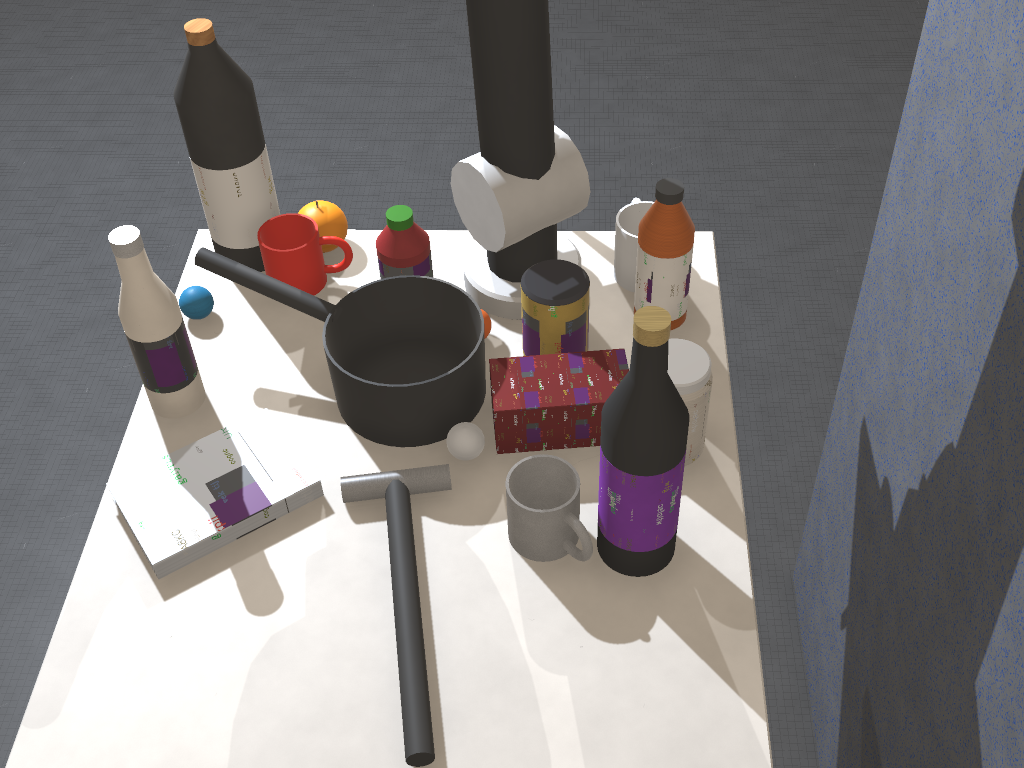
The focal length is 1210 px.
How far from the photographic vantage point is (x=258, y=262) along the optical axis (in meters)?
1.471

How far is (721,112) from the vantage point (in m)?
3.020

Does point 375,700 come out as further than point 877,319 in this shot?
No

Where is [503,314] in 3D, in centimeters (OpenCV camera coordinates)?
(-1.0, -8.1, 140.2)

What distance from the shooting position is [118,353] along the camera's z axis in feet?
8.129

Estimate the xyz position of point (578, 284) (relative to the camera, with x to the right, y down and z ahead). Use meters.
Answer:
(0.071, -0.106, 1.282)

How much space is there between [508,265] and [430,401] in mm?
232

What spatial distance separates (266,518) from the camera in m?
1.204

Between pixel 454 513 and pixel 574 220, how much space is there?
161.7 centimetres

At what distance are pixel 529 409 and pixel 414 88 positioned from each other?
2.095 metres

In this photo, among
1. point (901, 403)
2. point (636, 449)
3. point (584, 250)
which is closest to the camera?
point (636, 449)

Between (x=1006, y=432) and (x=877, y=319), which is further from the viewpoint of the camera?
(x=877, y=319)

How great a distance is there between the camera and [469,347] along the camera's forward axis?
1351 millimetres

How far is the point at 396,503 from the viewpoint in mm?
1191

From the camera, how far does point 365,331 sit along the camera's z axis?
135.1 centimetres

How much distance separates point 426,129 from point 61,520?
1349 mm

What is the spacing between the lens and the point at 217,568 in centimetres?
117.4
